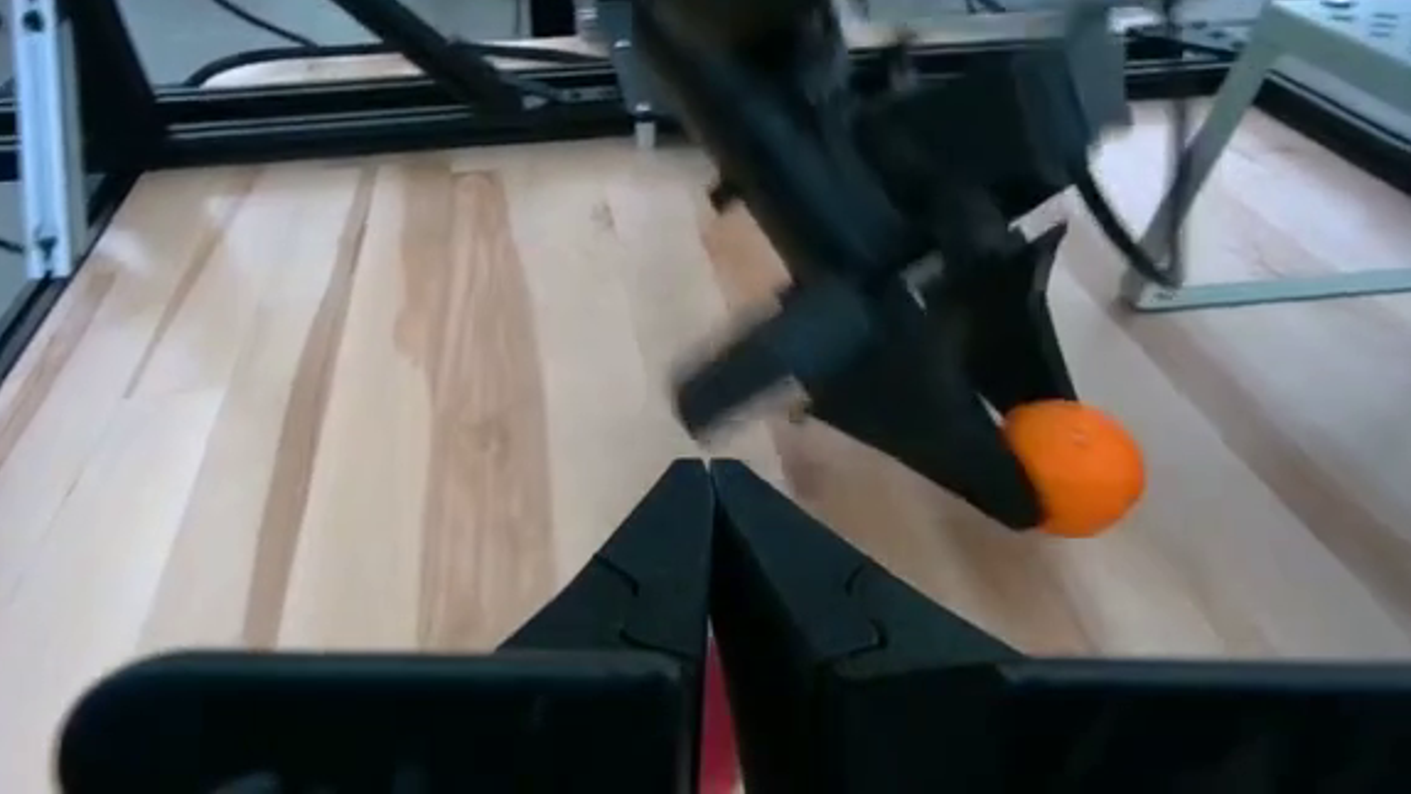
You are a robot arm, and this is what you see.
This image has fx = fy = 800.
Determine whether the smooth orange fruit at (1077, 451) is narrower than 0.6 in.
nope
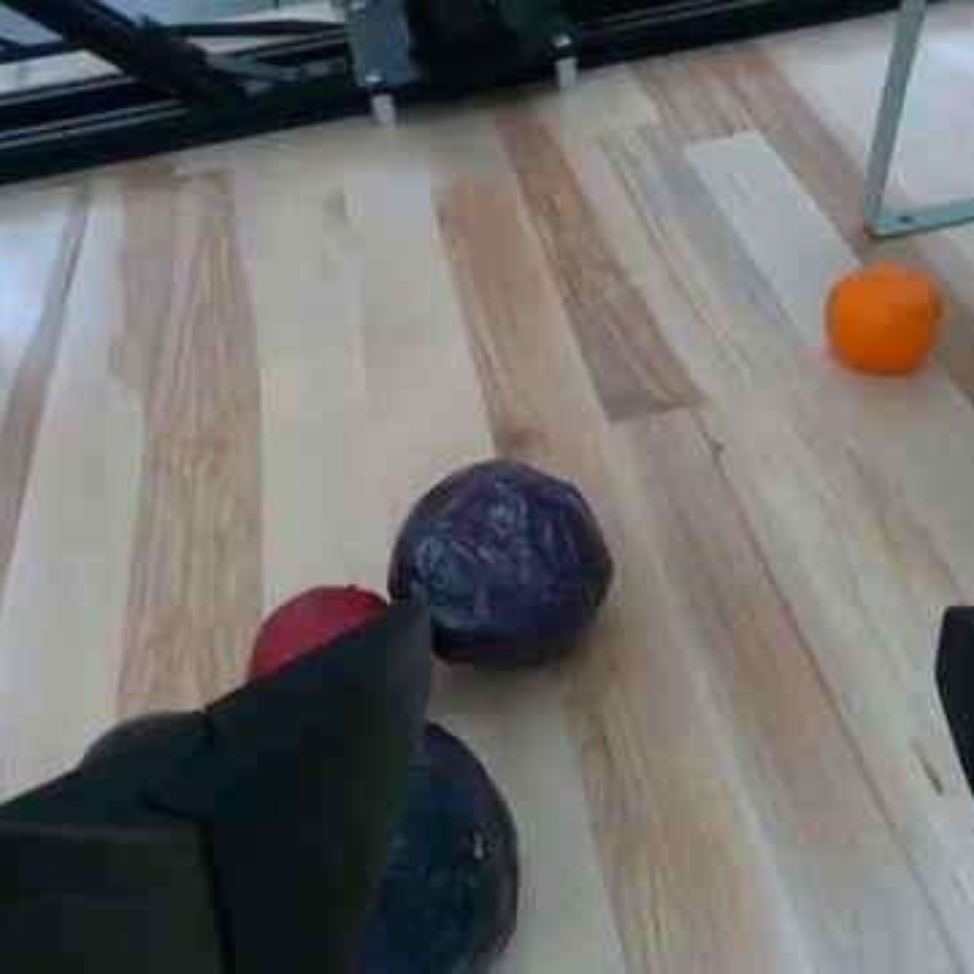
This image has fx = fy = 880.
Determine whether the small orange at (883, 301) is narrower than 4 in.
yep
